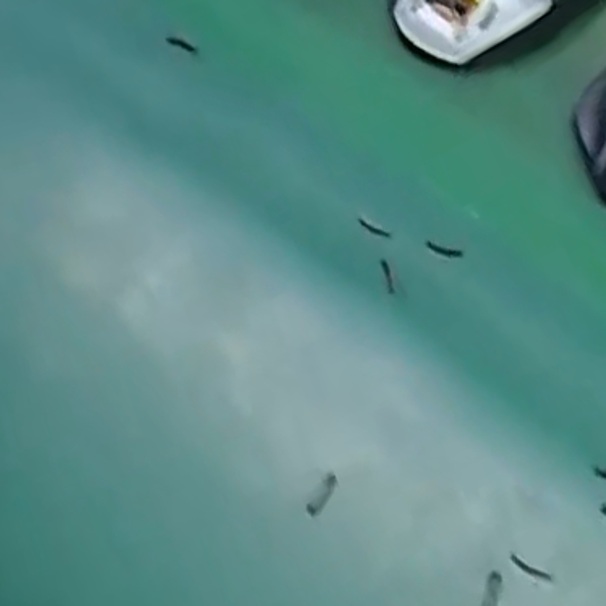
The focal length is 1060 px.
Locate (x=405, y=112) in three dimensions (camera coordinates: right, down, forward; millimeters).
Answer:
(41, -75, 413)

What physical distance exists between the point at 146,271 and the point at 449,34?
15.4 cm

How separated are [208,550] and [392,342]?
9.2 cm

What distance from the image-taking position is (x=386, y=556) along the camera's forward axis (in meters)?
0.339

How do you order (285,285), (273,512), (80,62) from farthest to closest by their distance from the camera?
1. (80,62)
2. (285,285)
3. (273,512)

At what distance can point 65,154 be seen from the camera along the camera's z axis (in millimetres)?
418

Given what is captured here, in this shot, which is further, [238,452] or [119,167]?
[119,167]

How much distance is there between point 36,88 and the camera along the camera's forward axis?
0.434 metres

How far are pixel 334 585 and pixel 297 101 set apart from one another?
18.5cm

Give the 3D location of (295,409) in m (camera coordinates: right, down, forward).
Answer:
(-0.002, 0.035, 0.359)

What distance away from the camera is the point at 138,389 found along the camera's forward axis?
1.201ft

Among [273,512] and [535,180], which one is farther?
[535,180]

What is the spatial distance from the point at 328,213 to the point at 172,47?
98 mm

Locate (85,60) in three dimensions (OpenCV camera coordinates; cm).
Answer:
(-8.9, -9.9, 43.1)

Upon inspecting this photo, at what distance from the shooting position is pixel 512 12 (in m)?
0.416

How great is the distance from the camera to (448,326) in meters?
0.372

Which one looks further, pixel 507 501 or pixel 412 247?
pixel 412 247

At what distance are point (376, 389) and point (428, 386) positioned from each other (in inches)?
0.69

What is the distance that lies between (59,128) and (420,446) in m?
0.192

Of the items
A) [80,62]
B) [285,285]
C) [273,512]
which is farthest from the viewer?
[80,62]

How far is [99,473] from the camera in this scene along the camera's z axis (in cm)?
35.0

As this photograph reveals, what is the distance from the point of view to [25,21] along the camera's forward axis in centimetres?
43.9

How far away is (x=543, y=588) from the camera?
1.099 feet
